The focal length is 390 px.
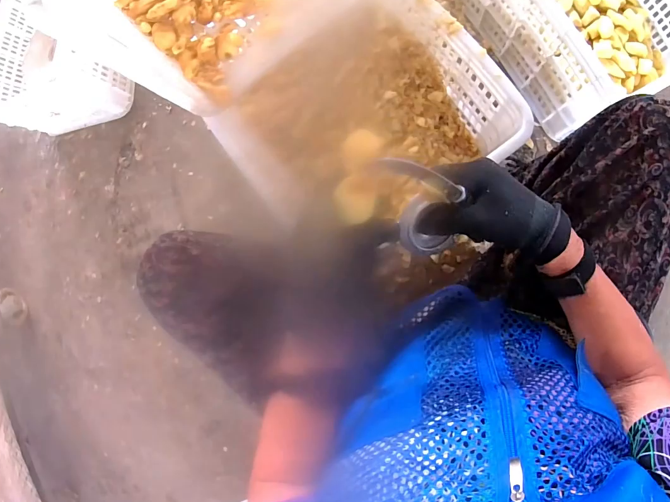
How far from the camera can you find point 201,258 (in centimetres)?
38.6

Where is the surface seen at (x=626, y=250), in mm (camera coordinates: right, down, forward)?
(294, -3, 308)

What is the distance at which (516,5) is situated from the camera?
0.51 m

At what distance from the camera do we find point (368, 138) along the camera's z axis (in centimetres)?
28.9

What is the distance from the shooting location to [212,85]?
1.526ft

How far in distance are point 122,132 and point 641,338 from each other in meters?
1.05

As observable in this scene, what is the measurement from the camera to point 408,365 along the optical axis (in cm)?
35.1

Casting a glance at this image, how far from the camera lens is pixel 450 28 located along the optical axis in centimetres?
44.7

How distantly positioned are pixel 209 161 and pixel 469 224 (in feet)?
2.08

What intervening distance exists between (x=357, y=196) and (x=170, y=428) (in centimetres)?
84.5

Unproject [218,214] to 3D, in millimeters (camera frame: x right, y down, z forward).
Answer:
(-248, -80, 801)

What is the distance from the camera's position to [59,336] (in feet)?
2.86

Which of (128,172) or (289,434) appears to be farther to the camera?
(128,172)

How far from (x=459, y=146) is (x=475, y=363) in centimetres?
42.7

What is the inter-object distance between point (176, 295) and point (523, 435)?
337mm

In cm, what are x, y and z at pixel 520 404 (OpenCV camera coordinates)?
(13.6, 10.8, 24.1)

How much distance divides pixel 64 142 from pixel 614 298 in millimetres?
1195

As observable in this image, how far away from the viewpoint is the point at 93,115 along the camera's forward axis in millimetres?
783

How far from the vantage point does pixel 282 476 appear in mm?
329
